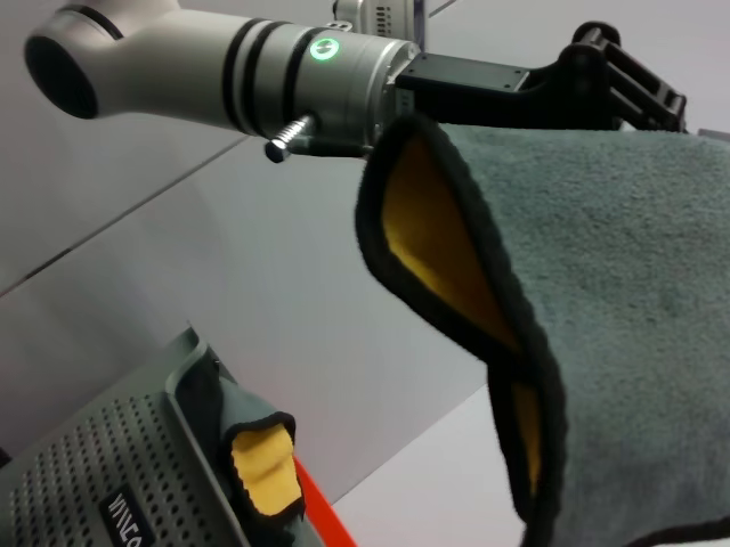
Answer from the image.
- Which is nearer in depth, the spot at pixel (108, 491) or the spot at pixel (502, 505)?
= spot at pixel (108, 491)
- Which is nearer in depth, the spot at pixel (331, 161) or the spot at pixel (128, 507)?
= spot at pixel (128, 507)
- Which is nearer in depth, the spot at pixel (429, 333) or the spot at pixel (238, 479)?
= spot at pixel (238, 479)
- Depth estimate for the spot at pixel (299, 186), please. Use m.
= 0.665
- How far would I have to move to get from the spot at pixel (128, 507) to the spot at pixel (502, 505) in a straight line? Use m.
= 0.400
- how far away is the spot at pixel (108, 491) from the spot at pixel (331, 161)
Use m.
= 0.364
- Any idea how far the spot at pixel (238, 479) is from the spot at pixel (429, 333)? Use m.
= 0.371
